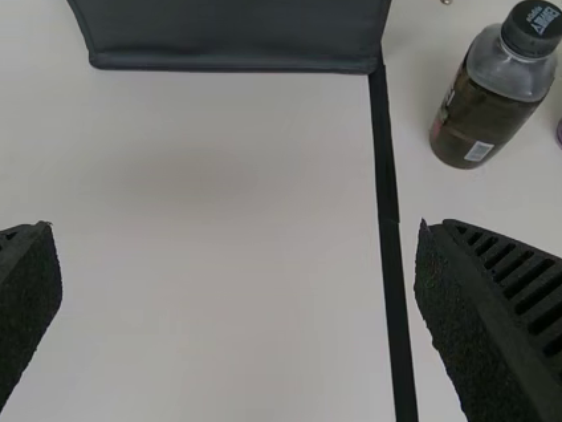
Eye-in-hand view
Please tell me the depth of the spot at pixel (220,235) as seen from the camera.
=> 46.4 centimeters
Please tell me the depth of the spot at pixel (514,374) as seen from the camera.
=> 7.2 centimeters
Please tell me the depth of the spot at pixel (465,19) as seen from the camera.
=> 58.1 centimeters
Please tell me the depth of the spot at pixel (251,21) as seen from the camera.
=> 48.6 centimeters
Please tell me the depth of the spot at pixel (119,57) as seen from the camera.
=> 52.7 centimeters
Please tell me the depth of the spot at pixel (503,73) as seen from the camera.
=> 38.3 centimeters
